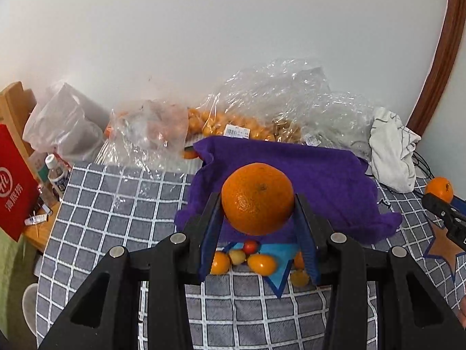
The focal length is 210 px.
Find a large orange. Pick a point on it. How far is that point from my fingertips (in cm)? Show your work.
Where the fingertips would meet: at (257, 199), depth: about 13.1 cm
Large orange: at (257, 198), depth: about 10.2 cm
Ahead = object depth - fingertip depth = 10.2 - 13.1 = -2.9 cm
Right of the fingertips: about 0.0 cm
Down from the fingertips: about -0.9 cm
Distance = sqrt(ahead^2 + right^2 + down^2) = sqrt((-2.9)^2 + 0.0^2 + (-0.9)^2) = 3.0 cm
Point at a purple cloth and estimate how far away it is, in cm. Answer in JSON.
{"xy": [337, 188], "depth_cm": 41.1}
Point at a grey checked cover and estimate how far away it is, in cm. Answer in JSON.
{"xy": [110, 205], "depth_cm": 29.2}
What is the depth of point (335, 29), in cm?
44.5
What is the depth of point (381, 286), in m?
0.056
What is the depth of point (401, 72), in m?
0.525
